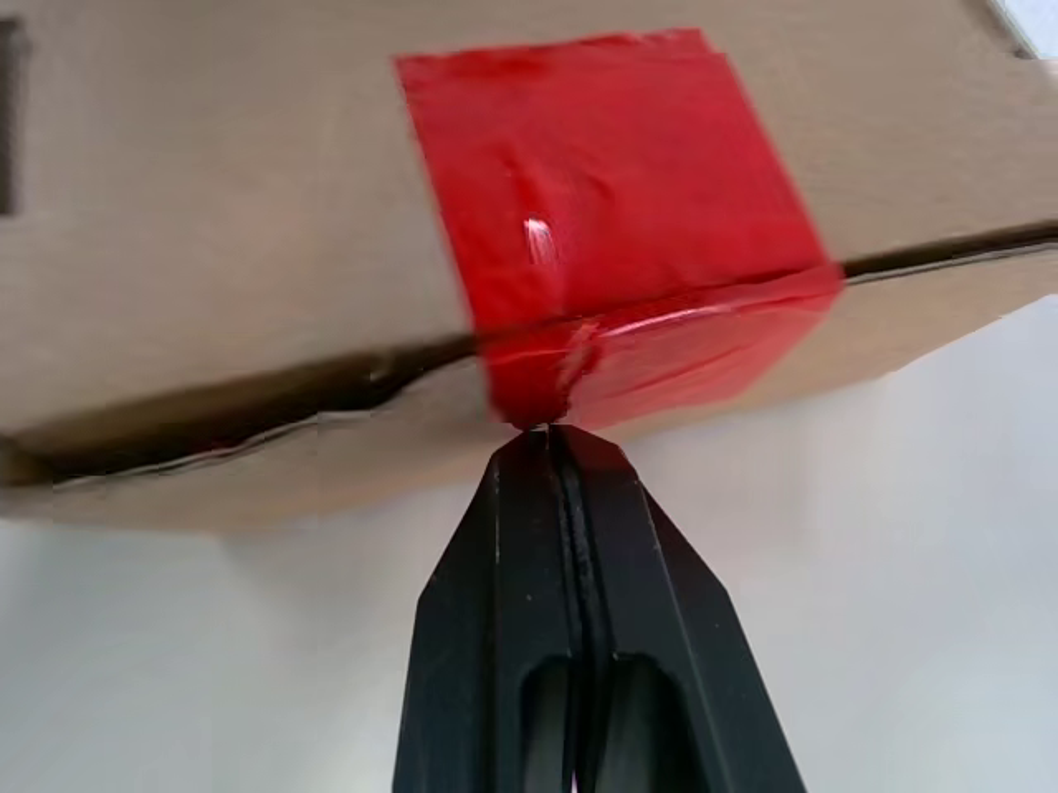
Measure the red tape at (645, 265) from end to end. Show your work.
Real size ≈ 5.5 cm
Opposite edges: (581, 40), (685, 404)
Size in pixels = √((685 - 581)² + (404 - 40)²) = 379 px
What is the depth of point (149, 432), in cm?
6.9
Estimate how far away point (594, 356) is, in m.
0.08
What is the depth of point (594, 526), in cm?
6.7
